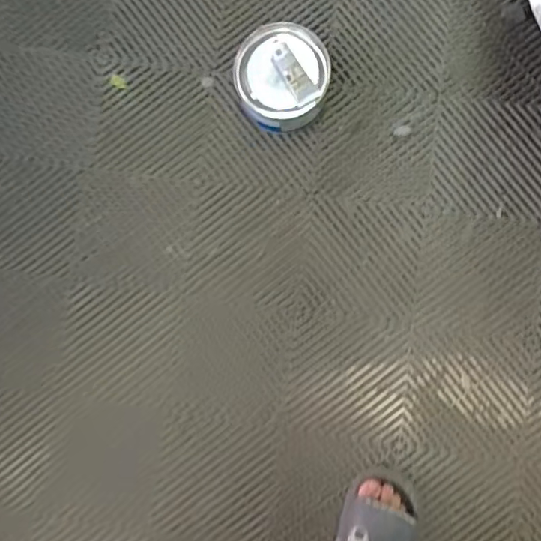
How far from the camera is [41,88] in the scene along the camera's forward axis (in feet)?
2.842

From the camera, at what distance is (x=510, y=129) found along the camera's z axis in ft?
3.027

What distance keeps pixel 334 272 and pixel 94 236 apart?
406mm

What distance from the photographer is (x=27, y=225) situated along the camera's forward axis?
857 mm

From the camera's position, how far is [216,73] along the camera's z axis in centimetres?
89.7

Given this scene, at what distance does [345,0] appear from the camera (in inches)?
35.83

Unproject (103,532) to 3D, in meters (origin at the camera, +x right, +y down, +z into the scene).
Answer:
(-0.302, 0.472, 0.960)

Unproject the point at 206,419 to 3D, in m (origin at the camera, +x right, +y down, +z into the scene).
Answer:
(-0.111, 0.258, 0.926)

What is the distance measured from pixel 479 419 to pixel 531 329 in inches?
7.01

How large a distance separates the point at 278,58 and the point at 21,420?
2.506 feet

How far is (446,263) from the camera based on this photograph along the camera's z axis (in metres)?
0.918

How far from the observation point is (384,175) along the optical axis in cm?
91.8

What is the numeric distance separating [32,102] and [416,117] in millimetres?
637

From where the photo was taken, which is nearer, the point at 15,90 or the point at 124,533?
the point at 15,90

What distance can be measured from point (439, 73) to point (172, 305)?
1.987 ft

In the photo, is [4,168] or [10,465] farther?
[10,465]

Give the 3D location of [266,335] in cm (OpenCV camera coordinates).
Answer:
(-0.7, 11.1, 91.4)

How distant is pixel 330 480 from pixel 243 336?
288mm

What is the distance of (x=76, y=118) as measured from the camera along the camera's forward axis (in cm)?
87.6

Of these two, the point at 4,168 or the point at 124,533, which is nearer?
the point at 4,168

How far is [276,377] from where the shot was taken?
0.922m
